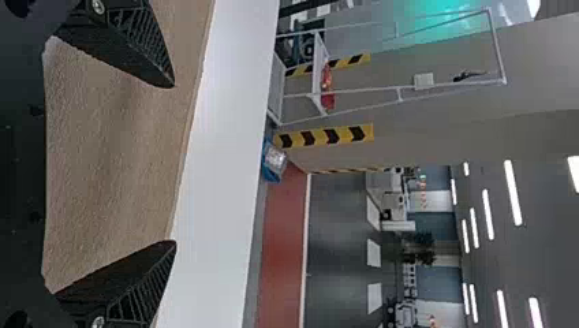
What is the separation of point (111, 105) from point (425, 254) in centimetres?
1525.6

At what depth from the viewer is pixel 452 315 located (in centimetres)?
1266.6

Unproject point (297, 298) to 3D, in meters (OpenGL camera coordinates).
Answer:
(0.028, -1.222, -2.661)

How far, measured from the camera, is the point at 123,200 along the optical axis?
0.923ft

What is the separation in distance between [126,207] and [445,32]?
2465 millimetres

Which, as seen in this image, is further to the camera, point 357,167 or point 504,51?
point 357,167

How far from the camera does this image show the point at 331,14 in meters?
2.695

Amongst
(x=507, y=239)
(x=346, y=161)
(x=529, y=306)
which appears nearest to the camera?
(x=346, y=161)

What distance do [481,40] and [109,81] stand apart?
2.382m

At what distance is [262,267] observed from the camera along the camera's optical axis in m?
2.136

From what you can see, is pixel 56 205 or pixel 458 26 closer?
pixel 56 205

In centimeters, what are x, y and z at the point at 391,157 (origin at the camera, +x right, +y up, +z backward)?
(81.4, 4.1, -248.0)

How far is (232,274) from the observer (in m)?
0.454

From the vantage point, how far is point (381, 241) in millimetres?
8491

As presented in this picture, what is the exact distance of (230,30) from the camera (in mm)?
511

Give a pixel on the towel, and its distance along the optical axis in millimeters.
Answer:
(115, 157), 277 millimeters

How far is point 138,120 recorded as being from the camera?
304 mm

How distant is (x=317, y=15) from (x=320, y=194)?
241.3 centimetres
